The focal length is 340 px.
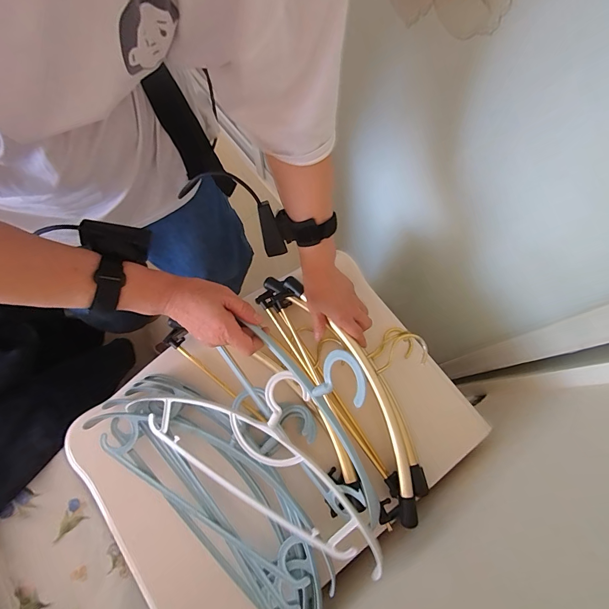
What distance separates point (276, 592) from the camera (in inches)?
17.73

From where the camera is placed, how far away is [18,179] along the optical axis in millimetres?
343

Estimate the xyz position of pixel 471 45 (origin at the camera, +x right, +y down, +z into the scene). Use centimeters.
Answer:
(23.6, -36.6, 48.5)

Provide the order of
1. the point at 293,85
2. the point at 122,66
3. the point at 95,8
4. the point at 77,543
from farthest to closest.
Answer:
the point at 77,543
the point at 293,85
the point at 122,66
the point at 95,8

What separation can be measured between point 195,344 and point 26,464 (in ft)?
1.162

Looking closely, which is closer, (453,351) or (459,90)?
(459,90)

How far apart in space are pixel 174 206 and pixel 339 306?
1.010ft

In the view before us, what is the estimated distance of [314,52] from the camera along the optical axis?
282 millimetres

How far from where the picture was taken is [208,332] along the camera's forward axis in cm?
39.6

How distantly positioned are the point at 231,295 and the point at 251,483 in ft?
0.963

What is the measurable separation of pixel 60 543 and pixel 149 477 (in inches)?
10.02

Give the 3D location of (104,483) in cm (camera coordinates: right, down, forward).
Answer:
(-31.0, 27.7, 53.0)

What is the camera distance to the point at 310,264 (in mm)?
466

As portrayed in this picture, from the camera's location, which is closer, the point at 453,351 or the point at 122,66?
the point at 122,66

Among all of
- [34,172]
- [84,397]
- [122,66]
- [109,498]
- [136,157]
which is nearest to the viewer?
[122,66]

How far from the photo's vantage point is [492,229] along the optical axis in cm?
58.8

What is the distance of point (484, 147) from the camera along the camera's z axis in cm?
53.9

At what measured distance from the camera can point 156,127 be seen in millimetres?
418

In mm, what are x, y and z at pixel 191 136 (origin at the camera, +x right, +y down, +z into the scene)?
(-158, -236, 481)

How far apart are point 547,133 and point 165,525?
807mm

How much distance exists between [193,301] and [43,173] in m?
0.193

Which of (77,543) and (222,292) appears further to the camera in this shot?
(77,543)

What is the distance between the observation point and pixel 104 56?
229 millimetres
